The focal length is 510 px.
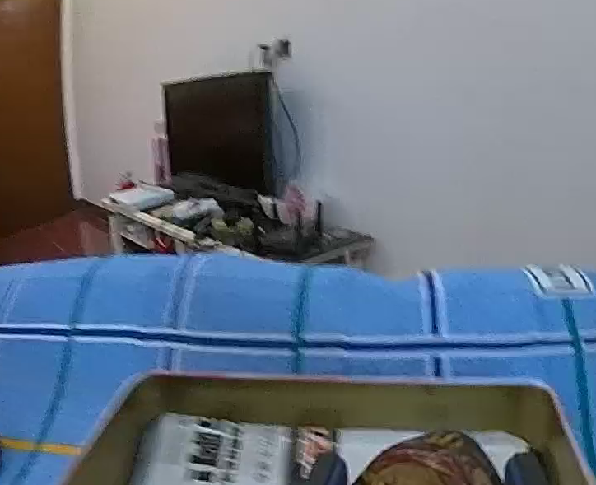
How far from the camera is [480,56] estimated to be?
46.56 inches

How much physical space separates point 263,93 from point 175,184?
31.51 inches

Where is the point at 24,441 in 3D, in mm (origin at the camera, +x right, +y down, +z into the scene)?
(-173, 106, 257)

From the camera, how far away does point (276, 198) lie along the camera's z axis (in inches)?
69.90

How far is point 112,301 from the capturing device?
316 mm

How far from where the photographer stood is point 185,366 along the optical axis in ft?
0.92

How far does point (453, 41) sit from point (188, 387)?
125.2 cm

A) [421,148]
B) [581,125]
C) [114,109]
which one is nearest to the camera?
[581,125]

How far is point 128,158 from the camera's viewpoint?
10.569ft

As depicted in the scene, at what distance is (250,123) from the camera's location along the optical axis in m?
1.77

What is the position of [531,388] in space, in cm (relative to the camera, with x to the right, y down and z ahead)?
(10.3, 6.3, 19.9)

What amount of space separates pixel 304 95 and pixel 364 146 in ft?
1.09

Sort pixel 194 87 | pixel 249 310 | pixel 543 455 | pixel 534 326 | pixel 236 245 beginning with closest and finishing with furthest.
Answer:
pixel 543 455 < pixel 534 326 < pixel 249 310 < pixel 236 245 < pixel 194 87

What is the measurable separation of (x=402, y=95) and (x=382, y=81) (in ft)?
0.29

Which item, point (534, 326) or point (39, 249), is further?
point (39, 249)

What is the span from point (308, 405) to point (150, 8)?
2911mm

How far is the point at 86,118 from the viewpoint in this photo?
3850 millimetres

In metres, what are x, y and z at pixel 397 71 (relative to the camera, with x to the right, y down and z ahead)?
(0.264, -0.508, 1.404)

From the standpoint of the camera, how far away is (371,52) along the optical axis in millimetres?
1464

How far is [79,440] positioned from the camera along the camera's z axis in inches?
10.07

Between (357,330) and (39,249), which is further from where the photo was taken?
(39,249)

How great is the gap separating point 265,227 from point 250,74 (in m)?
0.56
